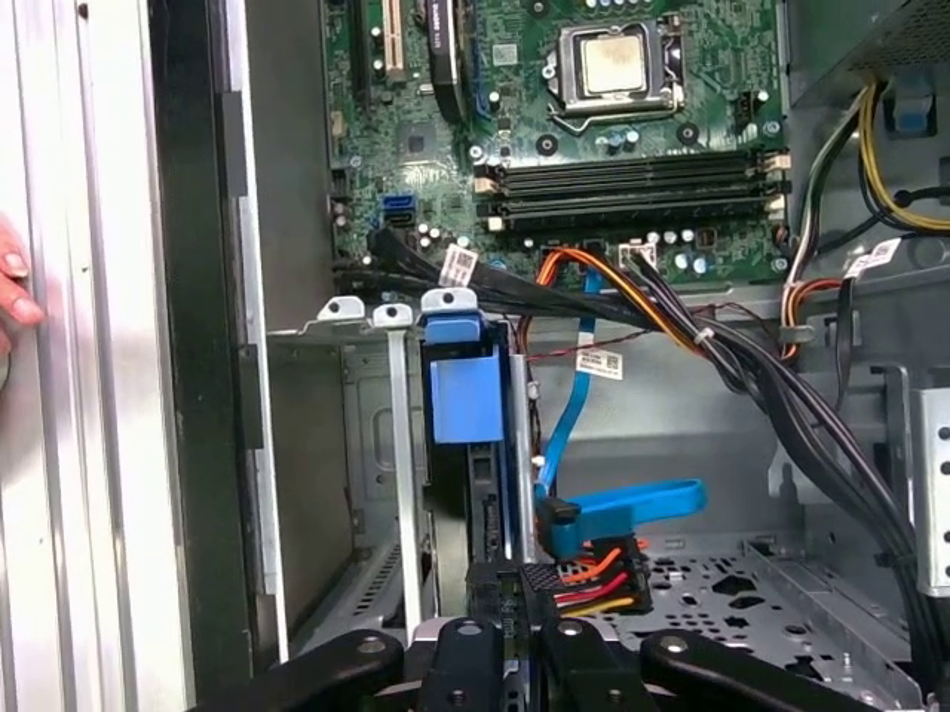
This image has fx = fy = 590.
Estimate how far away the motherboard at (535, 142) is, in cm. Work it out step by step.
Real span ≈ 24.5 cm
Edge pixels: (331, 142), (784, 142)
Apparent span = 784 − 331 = 453 px
Distance = focal length × real span ÷ apparent span = 590 × 24.5 ÷ 453 = 31.9 cm
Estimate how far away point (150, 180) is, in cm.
35.7
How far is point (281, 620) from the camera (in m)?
0.180
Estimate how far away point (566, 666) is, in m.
0.091
